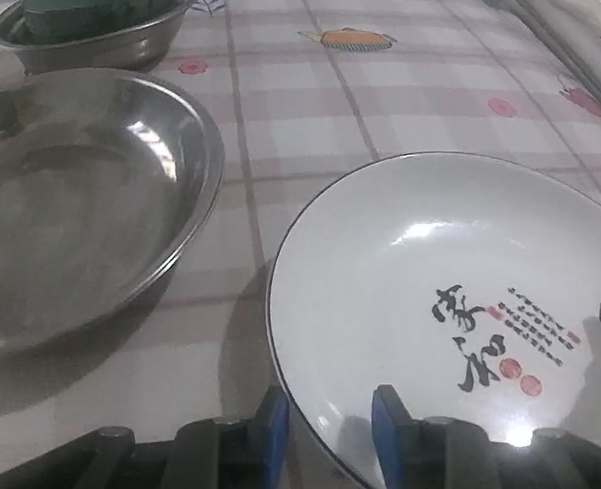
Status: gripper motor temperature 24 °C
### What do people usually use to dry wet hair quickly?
A hair dryer

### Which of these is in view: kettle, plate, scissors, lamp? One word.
Plate

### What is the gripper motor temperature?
The gripper motor temperature is 24 °C.

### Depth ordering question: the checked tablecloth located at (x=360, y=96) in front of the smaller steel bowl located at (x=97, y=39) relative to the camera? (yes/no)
no

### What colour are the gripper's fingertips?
Dark blue

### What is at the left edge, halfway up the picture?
It is a shiny round steel basin.

